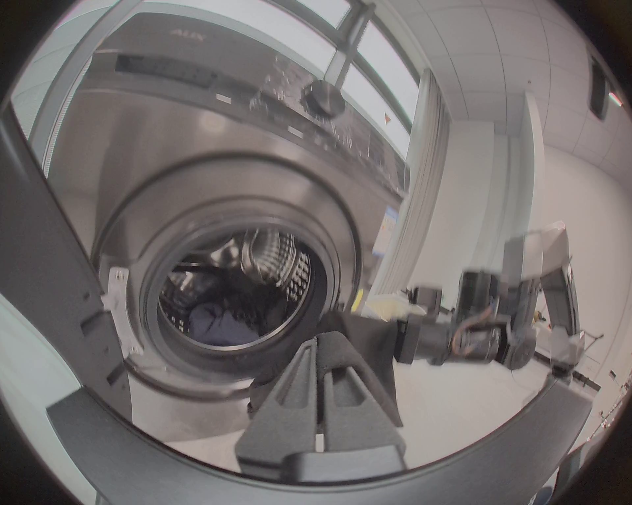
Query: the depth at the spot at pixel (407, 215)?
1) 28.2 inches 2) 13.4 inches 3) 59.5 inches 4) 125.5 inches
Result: 3
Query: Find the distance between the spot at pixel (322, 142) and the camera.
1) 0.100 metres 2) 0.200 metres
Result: 2
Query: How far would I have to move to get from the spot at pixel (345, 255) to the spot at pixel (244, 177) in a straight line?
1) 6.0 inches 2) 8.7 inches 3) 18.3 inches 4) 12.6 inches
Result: 2
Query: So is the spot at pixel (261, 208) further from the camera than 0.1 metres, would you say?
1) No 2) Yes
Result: 2
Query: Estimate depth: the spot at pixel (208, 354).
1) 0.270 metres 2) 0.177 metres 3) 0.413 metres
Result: 1
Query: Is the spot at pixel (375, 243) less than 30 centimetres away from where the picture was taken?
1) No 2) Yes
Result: 1
